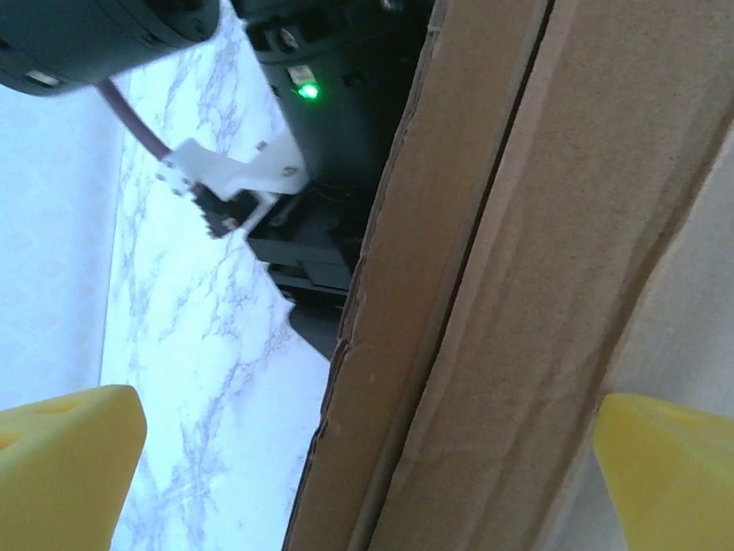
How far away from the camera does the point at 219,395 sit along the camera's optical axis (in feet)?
1.405

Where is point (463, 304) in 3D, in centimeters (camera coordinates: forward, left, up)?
(9.0, -2.0, -0.6)

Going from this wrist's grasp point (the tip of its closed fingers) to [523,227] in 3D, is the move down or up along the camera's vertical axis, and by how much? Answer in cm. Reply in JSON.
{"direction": "up", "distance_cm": 3.8}

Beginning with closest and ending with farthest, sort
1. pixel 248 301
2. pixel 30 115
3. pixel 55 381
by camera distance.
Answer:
pixel 248 301, pixel 30 115, pixel 55 381

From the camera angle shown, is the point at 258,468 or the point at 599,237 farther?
the point at 258,468

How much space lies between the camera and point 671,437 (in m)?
0.072

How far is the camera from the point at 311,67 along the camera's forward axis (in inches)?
4.57

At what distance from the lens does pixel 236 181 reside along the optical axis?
182 mm

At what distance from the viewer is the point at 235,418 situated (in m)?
0.417

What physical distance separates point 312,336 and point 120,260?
438mm

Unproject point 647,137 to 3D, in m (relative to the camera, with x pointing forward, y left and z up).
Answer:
(0.080, -0.050, 0.024)

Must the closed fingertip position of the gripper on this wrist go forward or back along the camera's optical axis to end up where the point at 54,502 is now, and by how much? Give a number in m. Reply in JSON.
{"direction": "back", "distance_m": 0.025}

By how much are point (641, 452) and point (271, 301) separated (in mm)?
325

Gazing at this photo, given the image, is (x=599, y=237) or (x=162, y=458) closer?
(x=599, y=237)

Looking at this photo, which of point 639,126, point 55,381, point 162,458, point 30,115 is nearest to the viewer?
point 639,126

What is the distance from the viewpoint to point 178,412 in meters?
0.470

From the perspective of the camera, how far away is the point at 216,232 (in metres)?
0.202

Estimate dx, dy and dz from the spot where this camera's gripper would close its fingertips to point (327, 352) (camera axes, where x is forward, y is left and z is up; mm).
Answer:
(75, 15, 0)

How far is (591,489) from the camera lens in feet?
0.327

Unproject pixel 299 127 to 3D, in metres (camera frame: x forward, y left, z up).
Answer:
(0.135, 0.020, 0.044)

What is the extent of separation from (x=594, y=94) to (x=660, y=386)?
0.063 metres

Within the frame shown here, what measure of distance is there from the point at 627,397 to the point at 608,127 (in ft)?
0.167

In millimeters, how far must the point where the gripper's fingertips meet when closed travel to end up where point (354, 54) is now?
86

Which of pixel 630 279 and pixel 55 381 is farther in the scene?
pixel 55 381

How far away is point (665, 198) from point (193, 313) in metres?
0.428

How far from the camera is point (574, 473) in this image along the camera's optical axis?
0.096 metres
